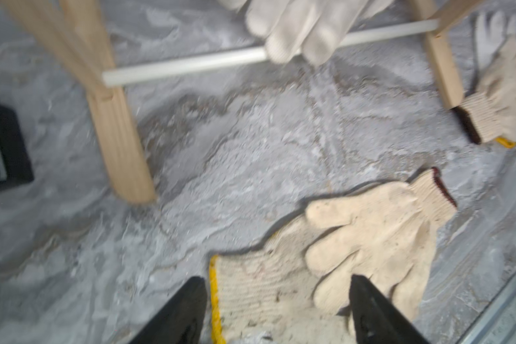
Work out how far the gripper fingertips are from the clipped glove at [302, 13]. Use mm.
208
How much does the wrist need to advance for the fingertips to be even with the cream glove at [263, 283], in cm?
8
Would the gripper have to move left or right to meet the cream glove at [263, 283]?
left
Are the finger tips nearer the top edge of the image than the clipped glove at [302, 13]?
no
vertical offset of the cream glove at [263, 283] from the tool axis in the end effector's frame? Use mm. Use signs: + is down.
111
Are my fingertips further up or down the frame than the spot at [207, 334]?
up
